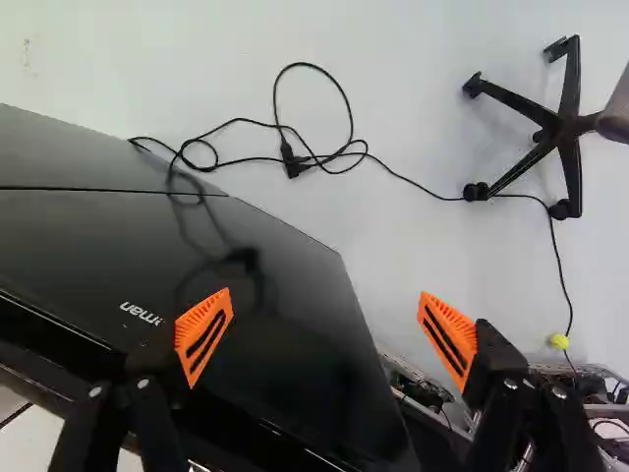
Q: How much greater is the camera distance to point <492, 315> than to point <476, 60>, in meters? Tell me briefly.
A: Just about 0.17 meters.
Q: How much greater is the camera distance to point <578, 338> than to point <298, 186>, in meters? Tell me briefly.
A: Just about 0.14 meters.
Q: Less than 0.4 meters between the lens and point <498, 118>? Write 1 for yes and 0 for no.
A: 0
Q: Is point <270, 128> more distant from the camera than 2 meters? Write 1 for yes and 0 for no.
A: 0
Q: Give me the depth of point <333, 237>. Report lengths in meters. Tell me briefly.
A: Point <333, 237> sits about 0.93 meters away.
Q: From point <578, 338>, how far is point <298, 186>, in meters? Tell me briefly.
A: Close to 1.43 meters.
